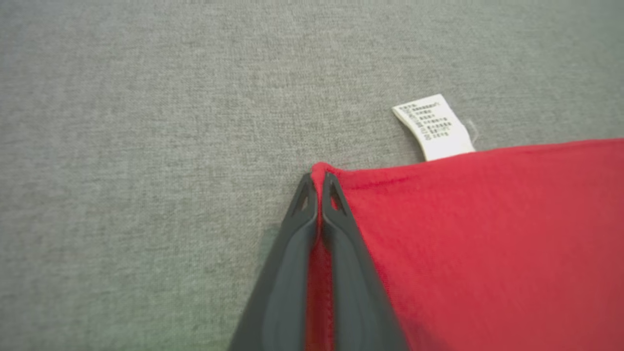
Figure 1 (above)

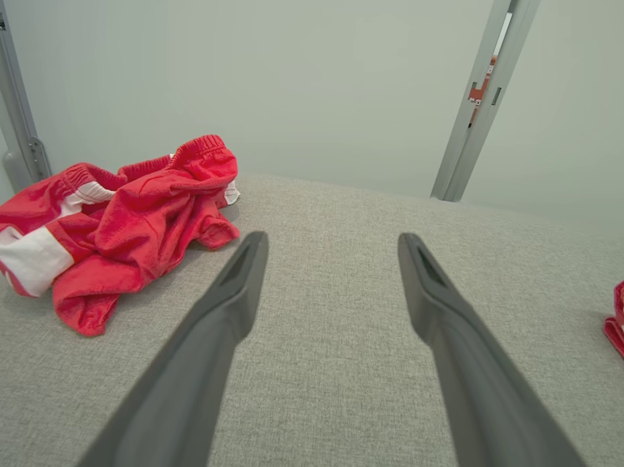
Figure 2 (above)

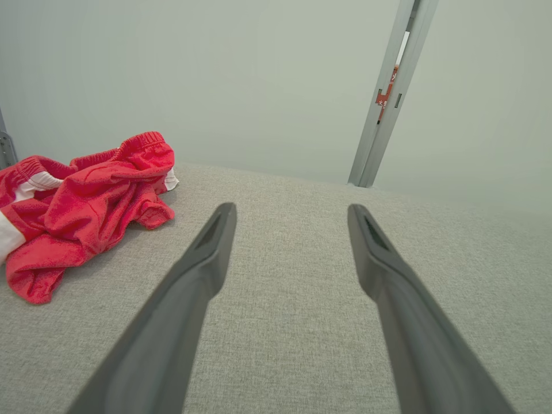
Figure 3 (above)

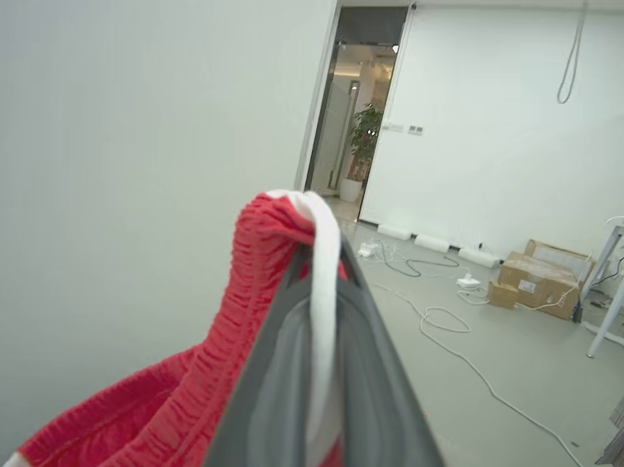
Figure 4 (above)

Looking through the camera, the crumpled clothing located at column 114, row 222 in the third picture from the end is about 10 inches away.
